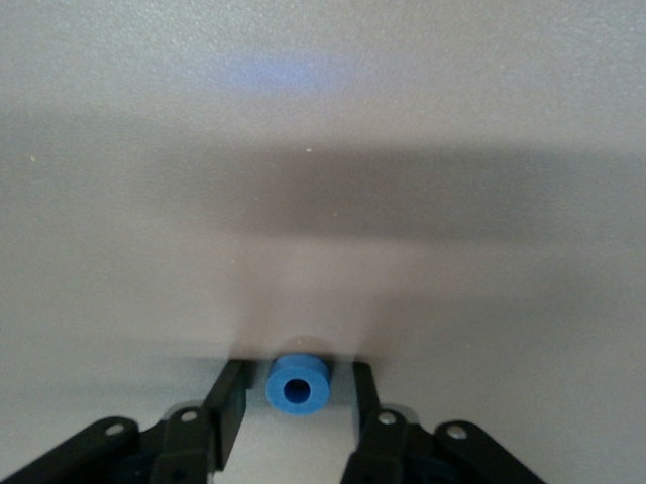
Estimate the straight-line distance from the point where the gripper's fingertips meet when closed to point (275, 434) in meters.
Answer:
0.03

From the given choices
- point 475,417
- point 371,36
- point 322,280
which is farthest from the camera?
point 475,417

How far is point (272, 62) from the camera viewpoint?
0.380 ft

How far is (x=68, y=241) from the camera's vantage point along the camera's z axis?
13.7 centimetres

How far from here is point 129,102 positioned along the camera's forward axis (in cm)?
12.0

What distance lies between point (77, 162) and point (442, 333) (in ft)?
0.46

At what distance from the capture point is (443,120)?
0.12 meters

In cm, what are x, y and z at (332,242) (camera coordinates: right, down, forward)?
(0.2, 0.0, 13.5)

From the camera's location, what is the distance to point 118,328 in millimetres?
149

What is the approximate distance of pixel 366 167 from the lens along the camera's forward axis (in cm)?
12.6

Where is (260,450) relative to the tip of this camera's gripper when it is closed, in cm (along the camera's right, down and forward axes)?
(-1.7, 3.1, 0.6)

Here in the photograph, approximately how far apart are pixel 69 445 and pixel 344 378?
92mm

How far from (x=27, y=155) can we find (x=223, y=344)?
0.09m

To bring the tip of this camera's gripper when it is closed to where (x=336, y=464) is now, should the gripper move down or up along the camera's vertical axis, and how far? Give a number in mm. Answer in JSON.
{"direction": "down", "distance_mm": 38}

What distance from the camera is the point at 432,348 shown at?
0.15 meters

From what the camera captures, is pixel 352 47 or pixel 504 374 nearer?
pixel 352 47

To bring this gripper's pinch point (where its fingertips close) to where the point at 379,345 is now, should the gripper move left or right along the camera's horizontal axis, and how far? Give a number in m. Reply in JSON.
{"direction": "right", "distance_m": 0.031}

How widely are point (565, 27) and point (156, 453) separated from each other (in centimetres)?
16.6

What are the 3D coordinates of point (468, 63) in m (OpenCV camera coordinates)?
(0.042, -0.054, 0.115)

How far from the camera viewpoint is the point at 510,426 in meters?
0.16

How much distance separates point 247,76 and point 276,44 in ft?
0.04

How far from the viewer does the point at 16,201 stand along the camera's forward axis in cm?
13.2

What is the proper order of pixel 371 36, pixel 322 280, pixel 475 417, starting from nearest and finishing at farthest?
pixel 371 36 < pixel 322 280 < pixel 475 417

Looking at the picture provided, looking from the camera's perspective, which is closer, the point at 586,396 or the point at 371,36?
the point at 371,36

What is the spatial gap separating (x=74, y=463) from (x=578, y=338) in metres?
0.17

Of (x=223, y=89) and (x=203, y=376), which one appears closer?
(x=223, y=89)

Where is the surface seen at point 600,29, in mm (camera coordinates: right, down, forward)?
(79, -61, 111)
